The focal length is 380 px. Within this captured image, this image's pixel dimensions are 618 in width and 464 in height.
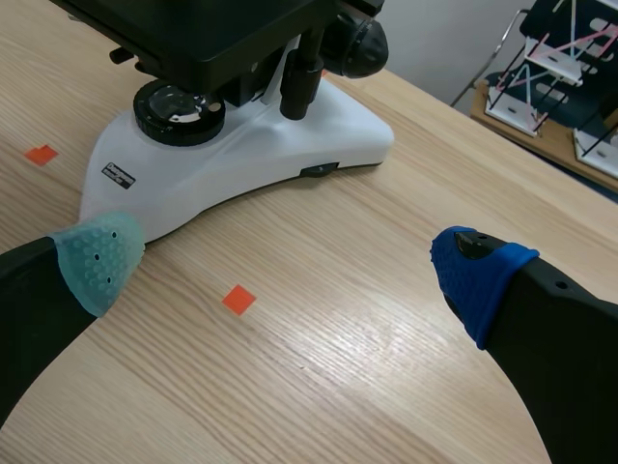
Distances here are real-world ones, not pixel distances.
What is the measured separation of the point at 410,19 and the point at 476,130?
951 mm

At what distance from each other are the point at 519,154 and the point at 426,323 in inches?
11.83

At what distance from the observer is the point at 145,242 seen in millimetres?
281

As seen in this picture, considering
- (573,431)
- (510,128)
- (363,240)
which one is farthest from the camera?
(510,128)

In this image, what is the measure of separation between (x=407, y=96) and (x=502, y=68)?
38.25 inches

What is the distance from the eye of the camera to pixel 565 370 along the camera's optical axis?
0.072 meters

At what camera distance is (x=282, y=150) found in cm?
31.7

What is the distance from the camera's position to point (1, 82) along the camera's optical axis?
0.347 metres

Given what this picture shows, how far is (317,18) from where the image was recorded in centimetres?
21.3

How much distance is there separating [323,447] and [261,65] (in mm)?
274

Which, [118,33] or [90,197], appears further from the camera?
[90,197]

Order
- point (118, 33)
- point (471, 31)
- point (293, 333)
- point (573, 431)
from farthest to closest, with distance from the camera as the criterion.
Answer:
point (471, 31) > point (293, 333) > point (118, 33) > point (573, 431)

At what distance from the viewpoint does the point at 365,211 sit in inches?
14.66

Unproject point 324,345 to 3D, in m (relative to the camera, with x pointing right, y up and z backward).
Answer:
(0.007, -0.089, -0.291)

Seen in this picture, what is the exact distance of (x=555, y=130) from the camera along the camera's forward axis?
1.105 metres

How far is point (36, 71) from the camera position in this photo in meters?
0.365

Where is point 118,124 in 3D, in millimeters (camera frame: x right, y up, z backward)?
(-143, 77, -273)

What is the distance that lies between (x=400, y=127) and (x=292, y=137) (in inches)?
7.45

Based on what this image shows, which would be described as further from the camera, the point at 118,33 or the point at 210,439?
the point at 210,439

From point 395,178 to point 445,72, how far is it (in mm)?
1127

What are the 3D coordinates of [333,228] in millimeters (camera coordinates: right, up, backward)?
(17, 1, -352)

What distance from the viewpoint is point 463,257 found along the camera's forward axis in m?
0.103

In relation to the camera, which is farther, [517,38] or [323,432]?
[517,38]
